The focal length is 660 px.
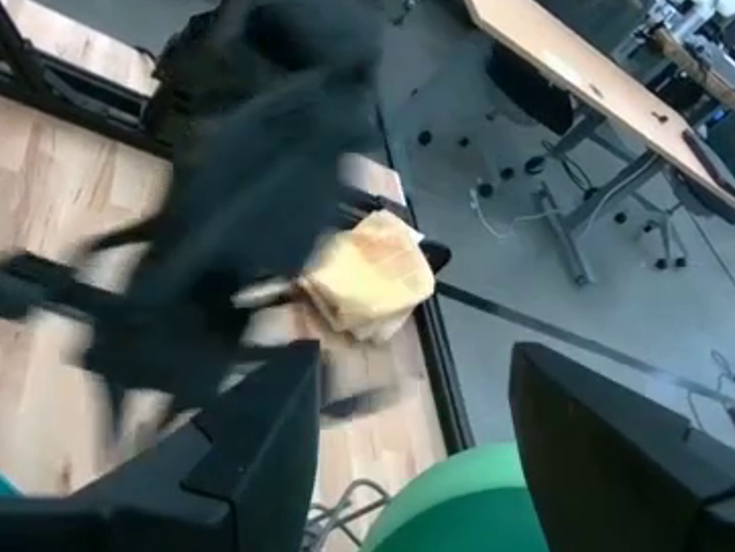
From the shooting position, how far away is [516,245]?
3.13m

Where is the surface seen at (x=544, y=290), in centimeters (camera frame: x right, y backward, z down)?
(81.1, -302.7, 6.3)

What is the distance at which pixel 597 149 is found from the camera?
4063mm

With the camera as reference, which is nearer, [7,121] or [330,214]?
[330,214]

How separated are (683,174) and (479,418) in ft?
4.69

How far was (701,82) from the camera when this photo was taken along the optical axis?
3.44 metres

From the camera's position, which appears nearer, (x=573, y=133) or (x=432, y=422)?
(x=432, y=422)

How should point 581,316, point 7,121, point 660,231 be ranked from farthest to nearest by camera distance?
point 660,231, point 581,316, point 7,121

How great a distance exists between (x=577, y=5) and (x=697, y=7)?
64.1cm

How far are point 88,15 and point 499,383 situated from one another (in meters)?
1.93

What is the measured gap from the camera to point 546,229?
3.46 meters

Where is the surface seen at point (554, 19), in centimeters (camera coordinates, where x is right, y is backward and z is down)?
(84.1, -290.2, -115.2)

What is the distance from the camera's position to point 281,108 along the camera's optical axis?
237 millimetres

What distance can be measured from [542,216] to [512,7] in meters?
1.32

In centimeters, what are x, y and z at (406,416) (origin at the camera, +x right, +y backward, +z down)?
(4.3, -74.4, 15.7)

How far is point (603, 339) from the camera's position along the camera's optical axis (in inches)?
121.28

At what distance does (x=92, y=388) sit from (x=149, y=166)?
29.0cm

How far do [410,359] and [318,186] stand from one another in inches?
22.81

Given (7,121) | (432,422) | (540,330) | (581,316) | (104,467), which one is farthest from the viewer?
(581,316)

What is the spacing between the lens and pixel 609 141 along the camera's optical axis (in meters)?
3.80

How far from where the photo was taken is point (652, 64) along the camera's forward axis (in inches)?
133.19

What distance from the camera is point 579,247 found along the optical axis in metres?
3.37

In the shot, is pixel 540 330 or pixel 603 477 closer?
pixel 603 477
